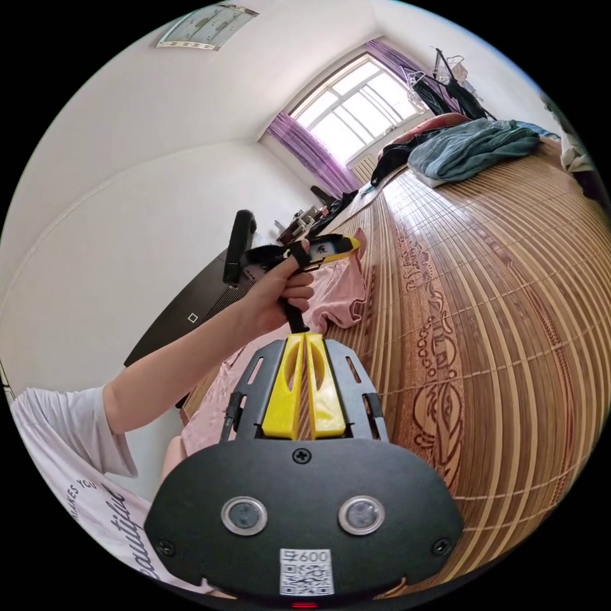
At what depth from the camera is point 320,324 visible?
359 mm

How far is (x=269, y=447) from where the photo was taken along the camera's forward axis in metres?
0.045

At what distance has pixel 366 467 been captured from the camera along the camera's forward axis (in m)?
0.038

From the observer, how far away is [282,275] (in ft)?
0.745

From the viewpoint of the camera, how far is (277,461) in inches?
1.60

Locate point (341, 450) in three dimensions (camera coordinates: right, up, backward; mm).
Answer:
(10, -40, -44)

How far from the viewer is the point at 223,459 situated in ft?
0.128

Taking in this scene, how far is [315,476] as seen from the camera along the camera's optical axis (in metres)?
0.036

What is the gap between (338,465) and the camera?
0.039 m

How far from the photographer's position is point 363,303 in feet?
1.041

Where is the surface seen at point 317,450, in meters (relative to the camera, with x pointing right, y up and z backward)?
(0.003, -0.040, -0.044)
